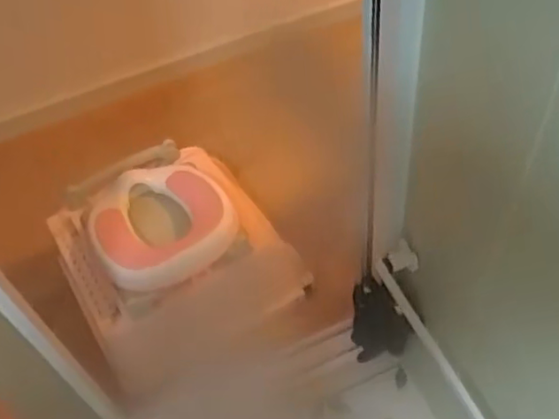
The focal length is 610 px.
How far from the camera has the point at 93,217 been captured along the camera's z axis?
1.293 m

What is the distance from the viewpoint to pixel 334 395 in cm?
129.4

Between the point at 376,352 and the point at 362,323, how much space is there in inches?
2.62

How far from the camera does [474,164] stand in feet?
2.821

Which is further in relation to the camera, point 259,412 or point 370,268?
point 259,412

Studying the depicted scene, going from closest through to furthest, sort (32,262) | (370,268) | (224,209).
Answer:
(370,268), (224,209), (32,262)

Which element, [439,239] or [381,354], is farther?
[381,354]

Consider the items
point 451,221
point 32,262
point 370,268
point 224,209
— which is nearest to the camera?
point 451,221

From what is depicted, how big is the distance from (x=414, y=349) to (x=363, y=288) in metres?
0.278

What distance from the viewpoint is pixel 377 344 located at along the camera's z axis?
1276 millimetres

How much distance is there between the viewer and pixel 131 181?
130.1 centimetres

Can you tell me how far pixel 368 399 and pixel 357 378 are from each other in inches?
1.87

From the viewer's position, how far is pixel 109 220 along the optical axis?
1.282 metres

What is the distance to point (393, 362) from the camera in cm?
127.0

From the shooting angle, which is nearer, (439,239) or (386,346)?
(439,239)

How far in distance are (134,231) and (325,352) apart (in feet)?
1.568

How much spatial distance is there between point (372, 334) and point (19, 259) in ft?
2.822

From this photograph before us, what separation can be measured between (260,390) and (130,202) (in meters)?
0.480

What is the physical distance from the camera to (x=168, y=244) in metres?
1.217

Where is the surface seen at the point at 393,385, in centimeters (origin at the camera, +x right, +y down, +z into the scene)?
(23.5, 36.5, 126.8)

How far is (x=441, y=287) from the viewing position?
919 millimetres

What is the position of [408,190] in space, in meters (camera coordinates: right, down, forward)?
(0.198, -0.029, 0.943)

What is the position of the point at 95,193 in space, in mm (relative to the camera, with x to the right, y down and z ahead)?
(-389, -35, 1308)
